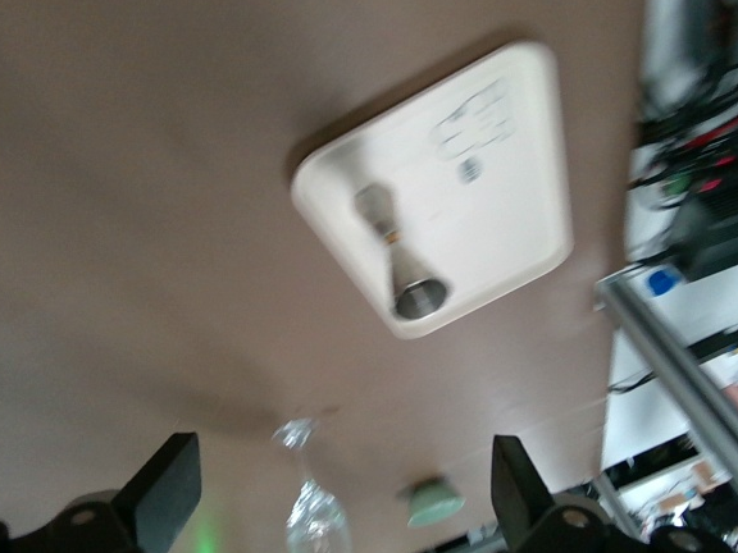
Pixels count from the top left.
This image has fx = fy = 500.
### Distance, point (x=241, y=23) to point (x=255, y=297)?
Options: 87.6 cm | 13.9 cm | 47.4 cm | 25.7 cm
25.7 cm

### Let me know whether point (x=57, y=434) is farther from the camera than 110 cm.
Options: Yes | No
No

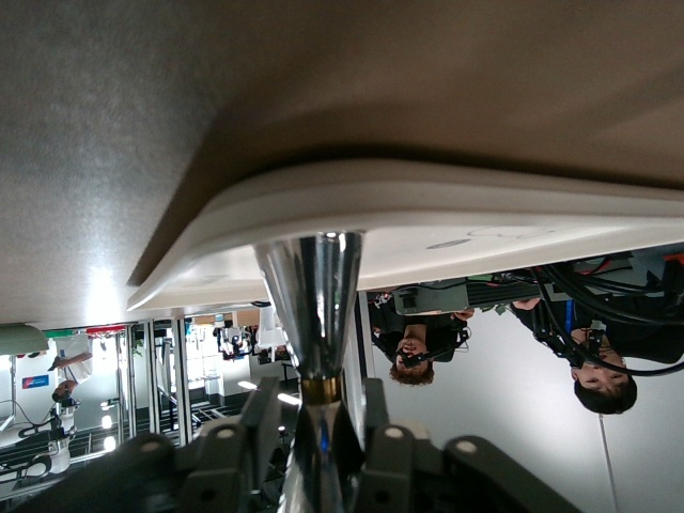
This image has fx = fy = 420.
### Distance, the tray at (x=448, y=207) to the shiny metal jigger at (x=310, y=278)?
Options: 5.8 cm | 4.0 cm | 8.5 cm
4.0 cm

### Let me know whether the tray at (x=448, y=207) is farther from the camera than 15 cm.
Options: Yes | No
No

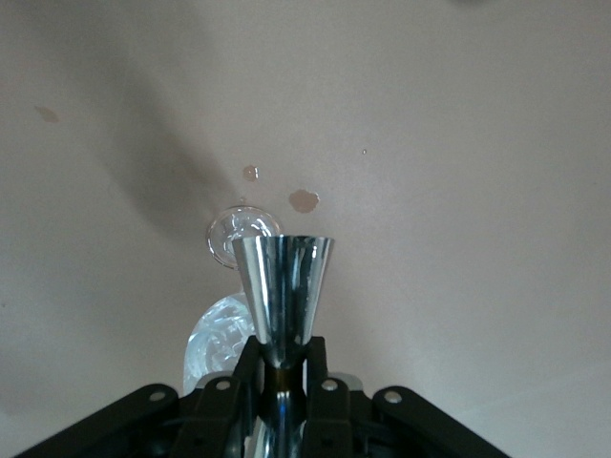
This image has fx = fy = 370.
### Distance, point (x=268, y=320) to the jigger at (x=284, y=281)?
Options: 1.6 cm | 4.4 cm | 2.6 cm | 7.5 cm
1.6 cm

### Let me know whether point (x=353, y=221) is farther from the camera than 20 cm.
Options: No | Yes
Yes

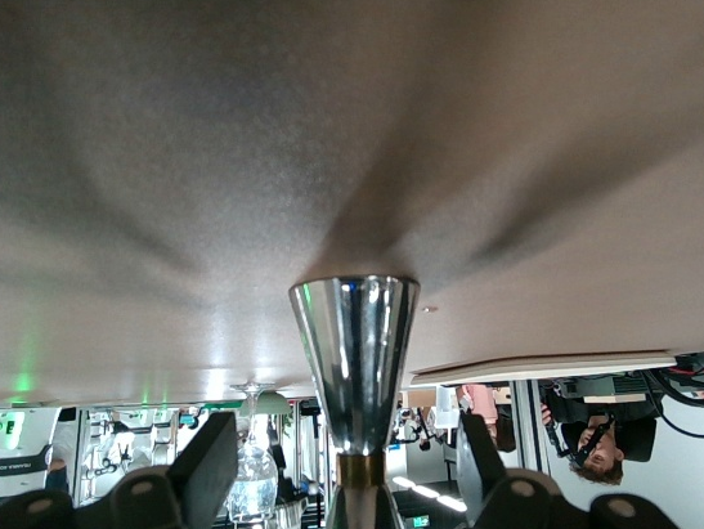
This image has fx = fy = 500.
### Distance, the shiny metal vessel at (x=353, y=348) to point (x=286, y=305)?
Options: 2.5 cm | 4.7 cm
4.7 cm

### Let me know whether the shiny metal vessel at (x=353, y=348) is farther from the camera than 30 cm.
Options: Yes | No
No

